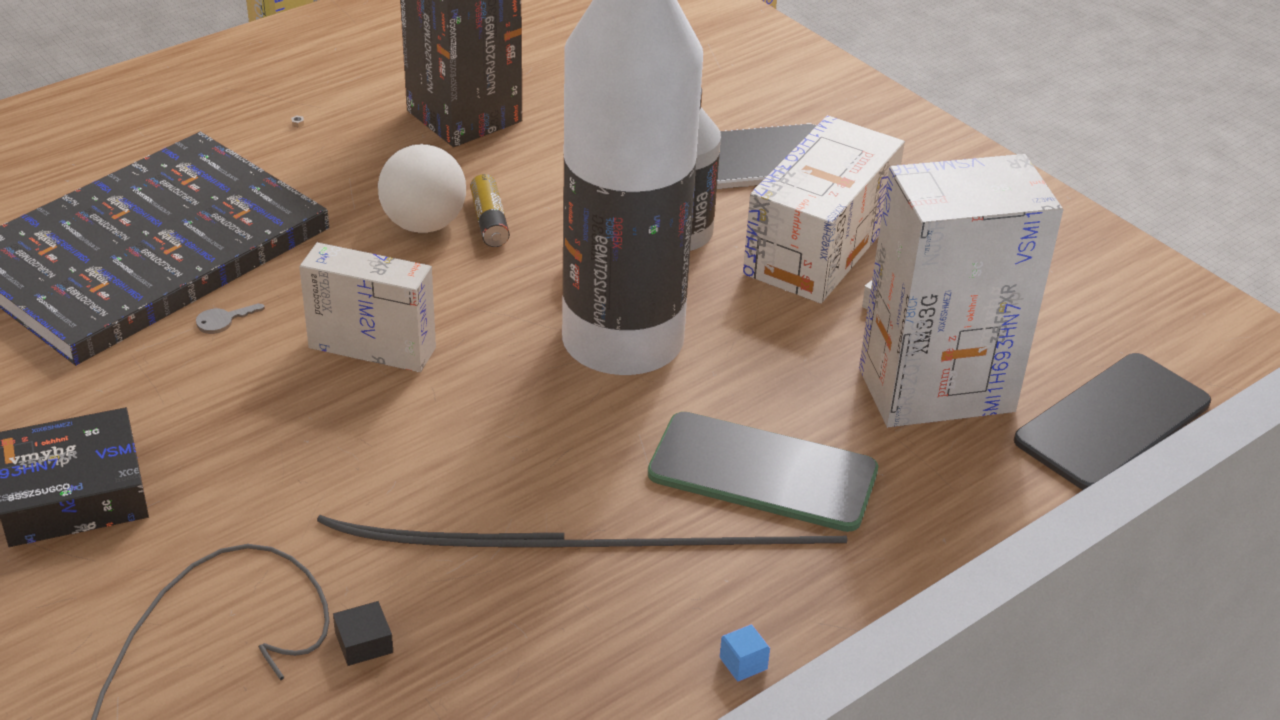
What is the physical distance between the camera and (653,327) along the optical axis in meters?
1.187

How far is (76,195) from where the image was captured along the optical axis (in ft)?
4.331

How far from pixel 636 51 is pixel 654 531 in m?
0.300

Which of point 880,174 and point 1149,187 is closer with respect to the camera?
point 880,174

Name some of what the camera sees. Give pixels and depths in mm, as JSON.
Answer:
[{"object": "box", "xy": [819, 208], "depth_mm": 1243}, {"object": "block", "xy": [744, 652], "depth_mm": 992}]

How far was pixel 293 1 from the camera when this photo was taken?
2.226m

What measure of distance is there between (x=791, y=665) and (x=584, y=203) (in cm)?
32.9

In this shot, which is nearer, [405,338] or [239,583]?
[239,583]

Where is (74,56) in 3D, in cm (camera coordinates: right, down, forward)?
(-106.6, -57.2, 325.2)

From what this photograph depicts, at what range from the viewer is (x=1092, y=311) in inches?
50.51

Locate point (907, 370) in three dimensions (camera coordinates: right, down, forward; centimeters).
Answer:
(17.7, 0.7, 114.4)

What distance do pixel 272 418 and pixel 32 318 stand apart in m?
0.199

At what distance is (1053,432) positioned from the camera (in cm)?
116.5

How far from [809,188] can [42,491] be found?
1.870 ft

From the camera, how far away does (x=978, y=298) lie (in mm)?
1116

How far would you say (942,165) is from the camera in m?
1.115

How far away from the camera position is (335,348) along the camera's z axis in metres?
1.210
